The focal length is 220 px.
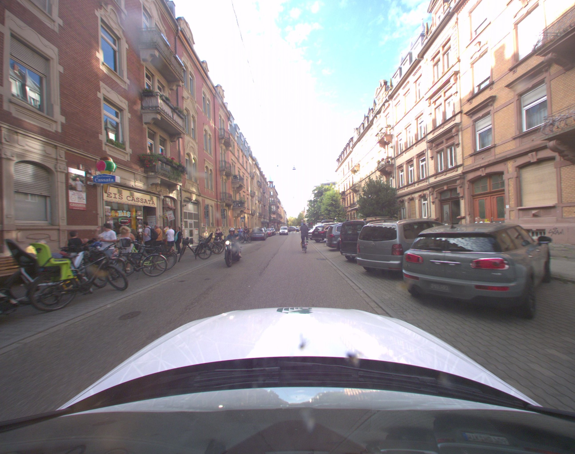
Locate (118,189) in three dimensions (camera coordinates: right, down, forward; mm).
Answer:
(-7986, -1665, 9921)

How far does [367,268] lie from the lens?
23.4 feet

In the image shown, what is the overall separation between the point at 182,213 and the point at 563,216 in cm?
2092

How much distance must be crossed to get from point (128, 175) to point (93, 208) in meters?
2.62

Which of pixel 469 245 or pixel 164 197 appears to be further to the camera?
pixel 164 197

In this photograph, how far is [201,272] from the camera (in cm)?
750

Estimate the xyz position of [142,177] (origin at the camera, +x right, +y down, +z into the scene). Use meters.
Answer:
(-8.07, -2.59, 11.67)

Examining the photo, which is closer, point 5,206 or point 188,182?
point 5,206

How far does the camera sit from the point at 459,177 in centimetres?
1488

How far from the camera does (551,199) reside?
1008 cm

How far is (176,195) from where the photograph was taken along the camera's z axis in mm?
14984

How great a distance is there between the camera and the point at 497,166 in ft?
40.8

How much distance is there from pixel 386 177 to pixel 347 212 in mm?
20646

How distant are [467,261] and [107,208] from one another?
12430mm

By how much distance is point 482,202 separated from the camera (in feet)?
47.5

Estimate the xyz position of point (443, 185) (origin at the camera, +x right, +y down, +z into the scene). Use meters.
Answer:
(11.93, -3.15, 16.95)

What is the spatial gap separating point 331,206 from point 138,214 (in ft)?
119

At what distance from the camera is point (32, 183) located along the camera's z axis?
686 centimetres

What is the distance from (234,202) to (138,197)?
17408 millimetres

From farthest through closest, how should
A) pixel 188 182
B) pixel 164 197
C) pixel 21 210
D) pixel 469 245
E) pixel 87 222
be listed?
1. pixel 188 182
2. pixel 164 197
3. pixel 87 222
4. pixel 21 210
5. pixel 469 245

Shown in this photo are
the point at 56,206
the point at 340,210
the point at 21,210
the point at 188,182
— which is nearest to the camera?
the point at 21,210

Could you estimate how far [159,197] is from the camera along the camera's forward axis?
1283 cm

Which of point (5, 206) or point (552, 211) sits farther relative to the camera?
point (552, 211)
